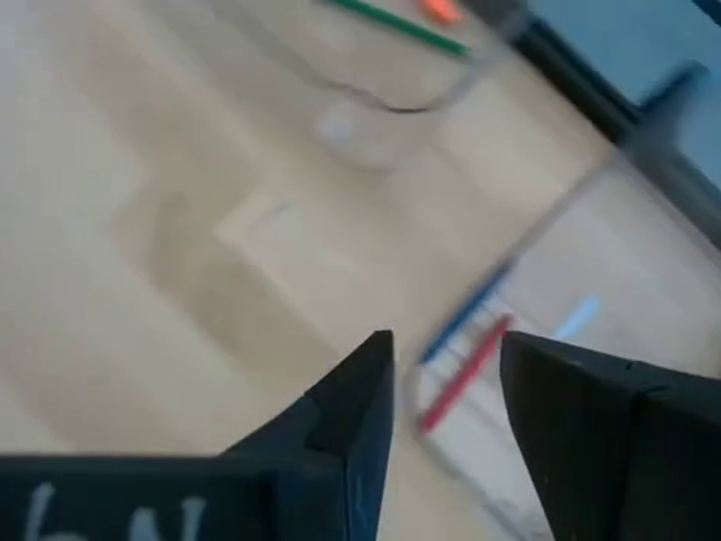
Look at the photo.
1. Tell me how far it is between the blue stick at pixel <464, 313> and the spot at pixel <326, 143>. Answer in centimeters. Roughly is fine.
14 centimeters
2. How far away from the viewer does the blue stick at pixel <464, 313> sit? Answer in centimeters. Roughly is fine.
31 centimeters
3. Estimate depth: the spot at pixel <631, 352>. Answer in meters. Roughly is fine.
0.32 meters
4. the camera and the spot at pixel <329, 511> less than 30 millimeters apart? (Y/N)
N
